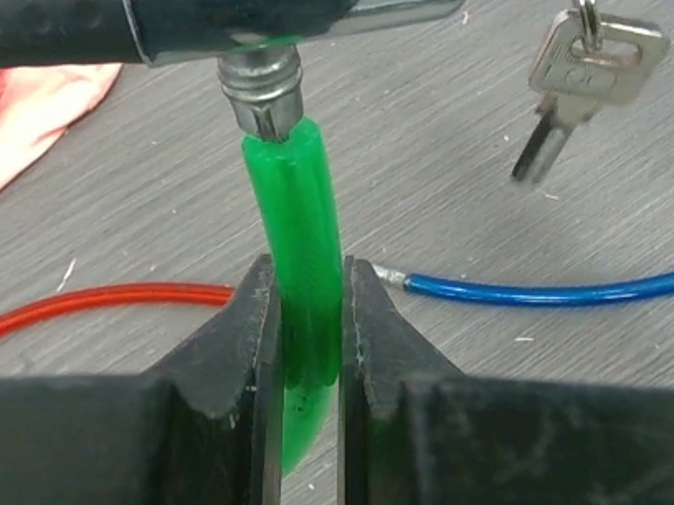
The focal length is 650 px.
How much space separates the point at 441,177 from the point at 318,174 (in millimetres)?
343

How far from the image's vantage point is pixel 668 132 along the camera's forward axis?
1.375ft

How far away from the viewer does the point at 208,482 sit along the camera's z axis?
0.167 feet

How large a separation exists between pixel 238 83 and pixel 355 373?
4.0 cm

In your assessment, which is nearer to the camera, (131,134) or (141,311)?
(141,311)

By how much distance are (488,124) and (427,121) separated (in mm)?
41

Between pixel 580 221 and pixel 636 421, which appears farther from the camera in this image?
pixel 580 221

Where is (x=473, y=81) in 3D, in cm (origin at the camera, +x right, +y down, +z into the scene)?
(9.7, -12.2, 45.6)

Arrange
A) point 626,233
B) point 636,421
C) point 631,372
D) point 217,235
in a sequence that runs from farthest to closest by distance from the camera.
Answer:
1. point 217,235
2. point 626,233
3. point 631,372
4. point 636,421

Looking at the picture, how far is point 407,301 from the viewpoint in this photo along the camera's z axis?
39.7cm

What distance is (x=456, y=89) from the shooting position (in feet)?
1.49

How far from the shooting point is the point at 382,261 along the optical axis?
409 mm

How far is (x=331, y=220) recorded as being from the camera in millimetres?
103

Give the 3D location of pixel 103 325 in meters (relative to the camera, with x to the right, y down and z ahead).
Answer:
(-0.150, 0.047, 0.416)

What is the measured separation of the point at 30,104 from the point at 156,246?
0.16 metres

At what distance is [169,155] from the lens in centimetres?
46.4

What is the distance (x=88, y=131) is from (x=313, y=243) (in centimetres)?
43.5

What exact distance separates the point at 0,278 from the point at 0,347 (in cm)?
5.1

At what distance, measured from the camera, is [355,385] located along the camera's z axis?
8.4 centimetres

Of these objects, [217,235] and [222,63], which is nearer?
[222,63]

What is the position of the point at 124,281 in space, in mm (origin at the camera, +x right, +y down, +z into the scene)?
(-141, 19, 427)

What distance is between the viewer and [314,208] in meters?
0.10

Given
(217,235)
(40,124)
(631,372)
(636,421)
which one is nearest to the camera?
(636,421)
